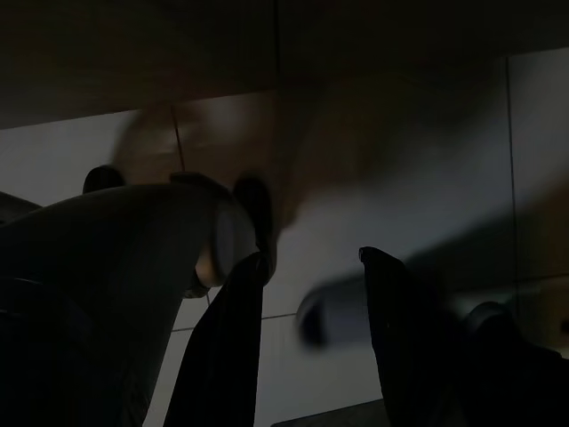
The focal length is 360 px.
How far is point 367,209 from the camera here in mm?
620

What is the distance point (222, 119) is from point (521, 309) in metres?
0.640

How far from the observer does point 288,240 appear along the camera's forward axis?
0.621 m

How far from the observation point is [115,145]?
0.603 meters

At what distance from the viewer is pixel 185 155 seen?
60.4cm

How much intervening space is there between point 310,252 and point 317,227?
4.5 cm

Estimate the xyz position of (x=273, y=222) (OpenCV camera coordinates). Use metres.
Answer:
(-0.019, 0.032, 0.619)

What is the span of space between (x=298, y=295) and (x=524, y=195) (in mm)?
440

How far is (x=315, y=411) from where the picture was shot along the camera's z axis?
0.657 meters

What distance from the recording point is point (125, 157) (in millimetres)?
606

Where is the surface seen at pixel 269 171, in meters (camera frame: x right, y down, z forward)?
(-0.025, -0.055, 0.607)

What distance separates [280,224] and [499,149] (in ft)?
1.326

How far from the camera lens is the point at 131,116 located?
59.7 centimetres

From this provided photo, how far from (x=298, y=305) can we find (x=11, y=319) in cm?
55.2

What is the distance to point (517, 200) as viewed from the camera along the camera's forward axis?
637 millimetres

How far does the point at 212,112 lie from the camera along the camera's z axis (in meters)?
0.592

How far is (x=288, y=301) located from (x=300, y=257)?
8.1 centimetres

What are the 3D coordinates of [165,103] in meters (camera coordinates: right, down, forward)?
(-0.187, -0.158, 0.568)
